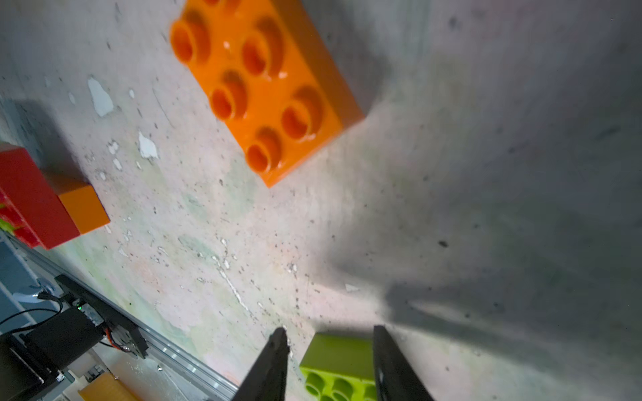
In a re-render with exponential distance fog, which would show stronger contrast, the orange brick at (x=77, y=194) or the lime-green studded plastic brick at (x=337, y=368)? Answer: the lime-green studded plastic brick
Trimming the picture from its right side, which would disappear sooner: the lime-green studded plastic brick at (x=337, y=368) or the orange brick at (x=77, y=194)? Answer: the lime-green studded plastic brick
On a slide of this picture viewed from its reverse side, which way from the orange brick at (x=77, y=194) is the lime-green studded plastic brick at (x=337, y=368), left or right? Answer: left
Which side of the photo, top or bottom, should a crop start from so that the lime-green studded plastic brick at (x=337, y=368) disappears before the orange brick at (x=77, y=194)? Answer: bottom
